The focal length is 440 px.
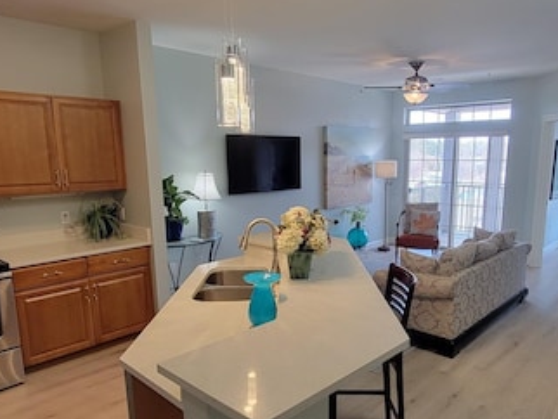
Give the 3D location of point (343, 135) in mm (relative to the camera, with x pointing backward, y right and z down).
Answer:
(-6821, 1051, -1105)

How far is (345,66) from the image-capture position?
556cm

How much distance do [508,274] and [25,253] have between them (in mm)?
4316

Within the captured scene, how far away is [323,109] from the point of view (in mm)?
6573

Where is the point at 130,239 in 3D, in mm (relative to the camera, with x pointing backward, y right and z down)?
(-4060, -1281, 291)

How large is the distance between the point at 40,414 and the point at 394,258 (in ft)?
17.8

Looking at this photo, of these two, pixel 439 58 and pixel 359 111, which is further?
pixel 359 111

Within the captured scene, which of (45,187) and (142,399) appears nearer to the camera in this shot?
(142,399)

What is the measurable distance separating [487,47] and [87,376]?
4619mm

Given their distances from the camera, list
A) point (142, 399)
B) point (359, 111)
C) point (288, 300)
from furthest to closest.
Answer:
point (359, 111), point (288, 300), point (142, 399)

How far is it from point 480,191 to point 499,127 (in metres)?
1.06

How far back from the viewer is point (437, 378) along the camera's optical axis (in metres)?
3.11

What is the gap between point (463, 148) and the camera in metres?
7.19

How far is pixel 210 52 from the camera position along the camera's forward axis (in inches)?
191

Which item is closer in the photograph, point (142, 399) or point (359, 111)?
point (142, 399)

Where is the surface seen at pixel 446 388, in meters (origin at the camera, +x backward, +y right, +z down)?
(-2.97, 1.21, 1.29)

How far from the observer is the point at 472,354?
346 centimetres

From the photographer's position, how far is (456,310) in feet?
11.2

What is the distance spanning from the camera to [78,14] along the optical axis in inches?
141

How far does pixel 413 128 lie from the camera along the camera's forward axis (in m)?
7.75

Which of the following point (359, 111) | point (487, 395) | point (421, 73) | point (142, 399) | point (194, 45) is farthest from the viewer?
point (359, 111)

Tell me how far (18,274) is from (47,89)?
1571 mm

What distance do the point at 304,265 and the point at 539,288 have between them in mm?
4206
